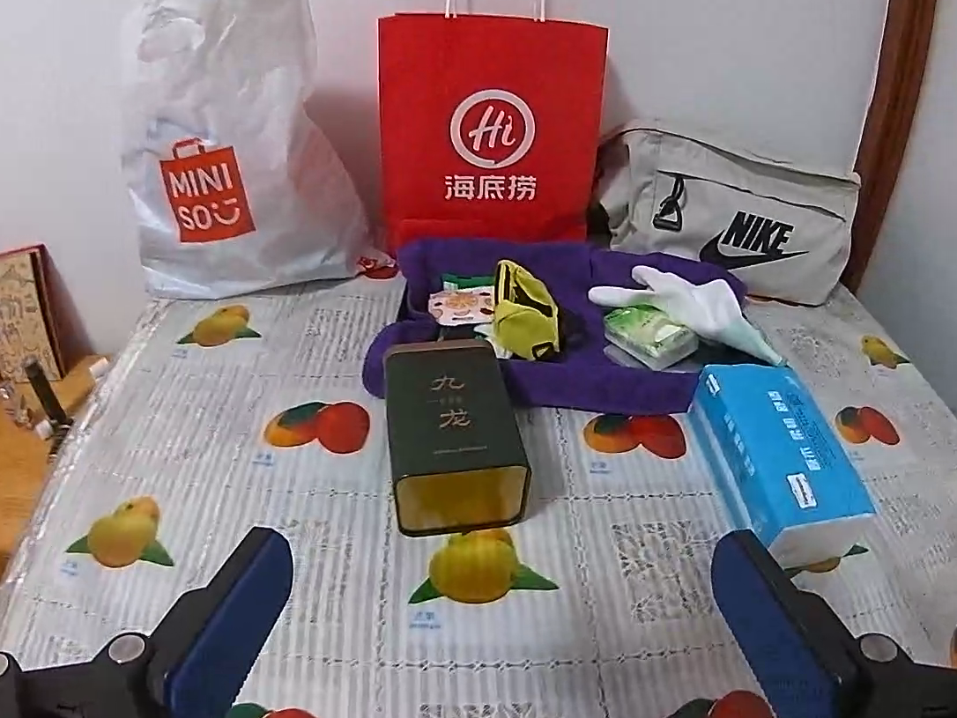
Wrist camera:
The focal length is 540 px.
Input: Does the photo show a small green tissue pack?
Output: Yes.
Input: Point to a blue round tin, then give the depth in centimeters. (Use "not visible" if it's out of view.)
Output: not visible
Input: Can you tell whether the dark green tin is broader than 10 cm? (Use "not visible" if it's out of view.)
Output: No.
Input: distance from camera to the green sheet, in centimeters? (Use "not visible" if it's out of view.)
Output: not visible
Input: Can you see the purple cloth?
Output: Yes.
Input: At which pixel can you see the white Miniso bag, and how far away, in centimeters? (Use "not visible" if it's out of view.)
Output: <230, 151>, 39.7 cm
